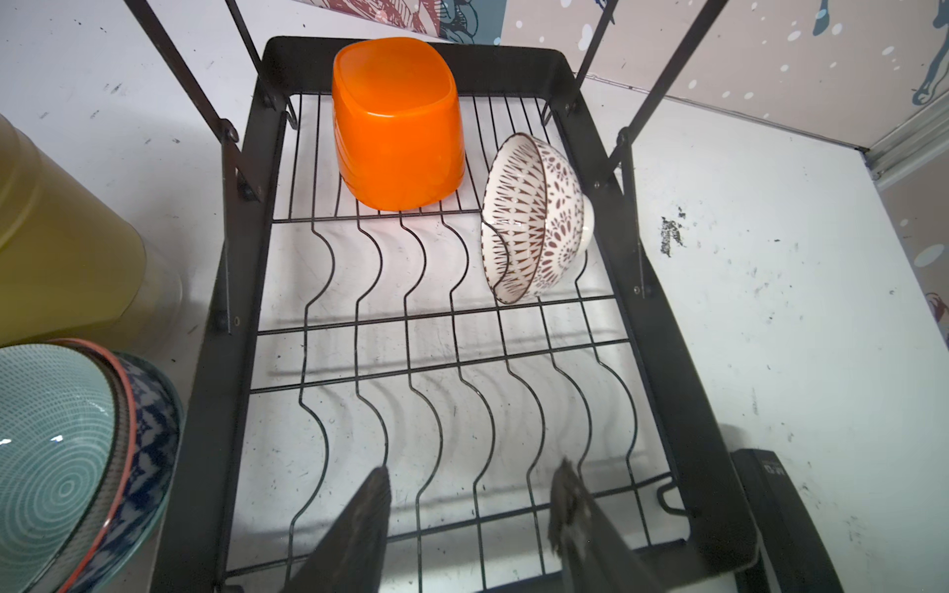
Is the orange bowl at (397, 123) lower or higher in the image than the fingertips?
The orange bowl at (397, 123) is higher in the image.

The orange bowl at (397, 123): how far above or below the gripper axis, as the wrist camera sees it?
Jog 8.1 cm up.

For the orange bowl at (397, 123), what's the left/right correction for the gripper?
5.0 cm left.

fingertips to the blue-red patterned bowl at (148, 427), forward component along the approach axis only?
5.2 cm along the approach axis.

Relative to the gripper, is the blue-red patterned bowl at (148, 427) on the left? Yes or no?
yes

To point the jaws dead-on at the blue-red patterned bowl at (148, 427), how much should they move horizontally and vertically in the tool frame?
Shift 15.0 cm left and 3.5 cm down.

